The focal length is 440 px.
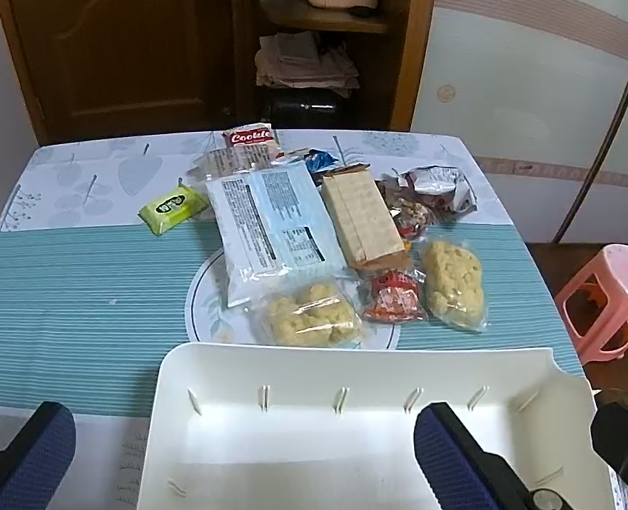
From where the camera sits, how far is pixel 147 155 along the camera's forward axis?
55.7 cm

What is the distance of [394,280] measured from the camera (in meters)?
0.402

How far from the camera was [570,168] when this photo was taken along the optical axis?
4.125 feet

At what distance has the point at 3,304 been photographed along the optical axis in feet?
1.212

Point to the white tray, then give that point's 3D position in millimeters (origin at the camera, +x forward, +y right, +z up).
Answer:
(387,367), at (306, 54, -80)

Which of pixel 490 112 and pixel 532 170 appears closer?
pixel 490 112

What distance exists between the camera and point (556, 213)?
4.619 ft

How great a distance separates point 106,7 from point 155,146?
42.93 inches

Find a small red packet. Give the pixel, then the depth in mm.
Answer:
(394, 296), 394 mm

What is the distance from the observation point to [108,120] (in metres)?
1.567

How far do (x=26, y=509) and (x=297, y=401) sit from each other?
10.84 inches

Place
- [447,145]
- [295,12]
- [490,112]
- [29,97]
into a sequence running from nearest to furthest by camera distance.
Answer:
[447,145] → [295,12] → [490,112] → [29,97]

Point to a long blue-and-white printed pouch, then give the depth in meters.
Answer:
(272, 228), 0.425 meters

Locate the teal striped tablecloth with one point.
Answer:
(73, 296)

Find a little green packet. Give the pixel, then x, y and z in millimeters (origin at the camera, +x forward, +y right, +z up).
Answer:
(174, 208), at (465, -152, 53)

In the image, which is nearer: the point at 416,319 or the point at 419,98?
the point at 416,319

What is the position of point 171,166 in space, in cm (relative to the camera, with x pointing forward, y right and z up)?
(54.2, -18.2, 11.8)

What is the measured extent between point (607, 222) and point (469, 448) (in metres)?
1.818

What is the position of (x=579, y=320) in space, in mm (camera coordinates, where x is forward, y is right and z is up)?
(1274, 905, -197)

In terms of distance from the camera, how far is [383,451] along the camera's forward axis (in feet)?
1.046

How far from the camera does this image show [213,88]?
5.128 feet

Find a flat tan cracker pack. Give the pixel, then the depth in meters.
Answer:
[362,217], 0.440 meters

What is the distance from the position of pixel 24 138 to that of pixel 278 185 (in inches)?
59.34
